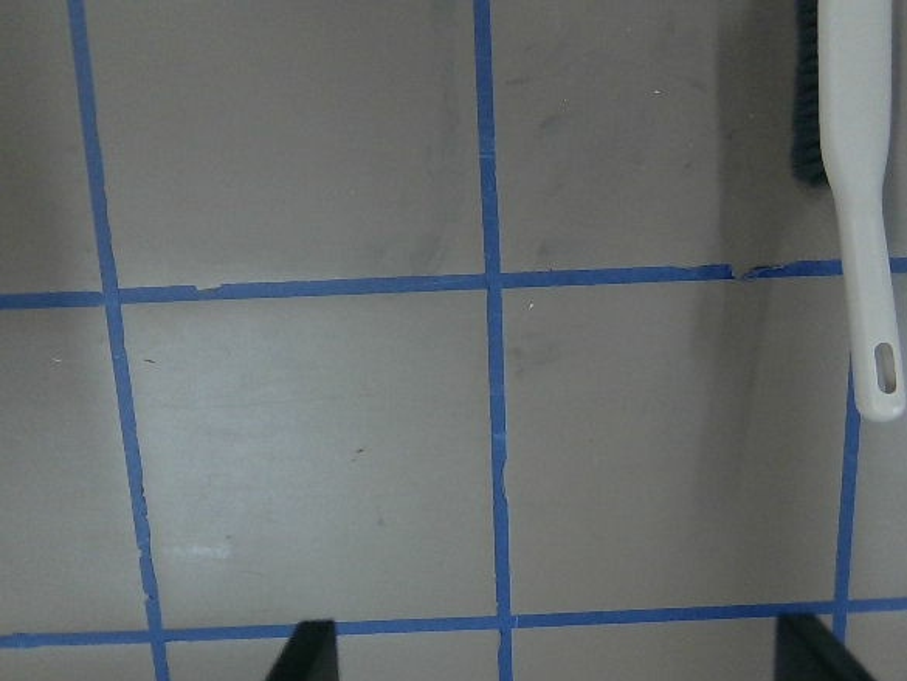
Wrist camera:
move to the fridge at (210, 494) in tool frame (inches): not in this picture
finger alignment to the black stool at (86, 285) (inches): no black stool in this image
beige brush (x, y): (861, 169)
